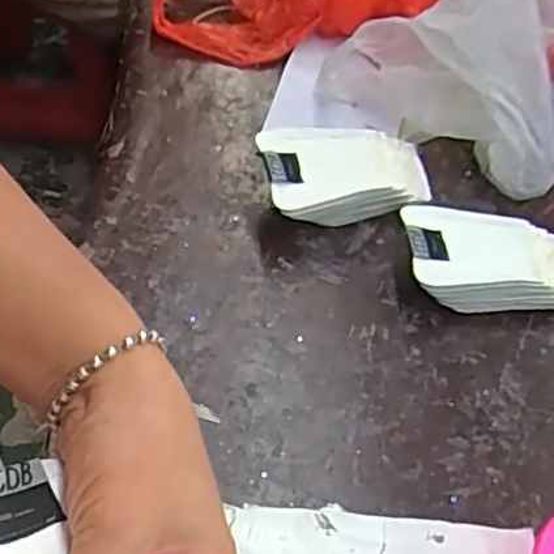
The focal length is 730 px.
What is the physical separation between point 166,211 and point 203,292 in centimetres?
9.4

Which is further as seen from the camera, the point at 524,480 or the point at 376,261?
the point at 376,261

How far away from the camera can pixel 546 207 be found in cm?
72.3

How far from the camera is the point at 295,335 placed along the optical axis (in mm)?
606

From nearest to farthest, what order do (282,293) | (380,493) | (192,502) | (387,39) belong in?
(192,502), (380,493), (282,293), (387,39)

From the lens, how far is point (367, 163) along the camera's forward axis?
66.1 centimetres

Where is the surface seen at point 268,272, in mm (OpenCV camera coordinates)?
(-8, -3, 646)

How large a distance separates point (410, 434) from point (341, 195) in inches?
8.24

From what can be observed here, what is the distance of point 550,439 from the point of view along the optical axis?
22.66 inches

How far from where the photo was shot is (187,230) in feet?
2.163

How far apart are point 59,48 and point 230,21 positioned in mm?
1203

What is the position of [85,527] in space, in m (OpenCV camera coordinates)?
(-0.067, 0.088, 0.247)

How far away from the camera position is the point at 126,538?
0.245 m

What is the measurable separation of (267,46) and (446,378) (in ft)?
1.338

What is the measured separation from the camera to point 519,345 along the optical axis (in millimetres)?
626

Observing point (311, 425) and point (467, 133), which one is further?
point (467, 133)

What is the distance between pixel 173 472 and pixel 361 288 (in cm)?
40.1

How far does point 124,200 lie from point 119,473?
460 mm

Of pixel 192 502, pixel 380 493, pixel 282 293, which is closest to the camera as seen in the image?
pixel 192 502

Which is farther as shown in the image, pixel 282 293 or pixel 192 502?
pixel 282 293

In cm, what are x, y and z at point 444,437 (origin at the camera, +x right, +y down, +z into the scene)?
(12.7, 12.2, 56.6)

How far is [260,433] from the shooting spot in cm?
55.3

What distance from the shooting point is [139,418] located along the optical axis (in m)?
0.264
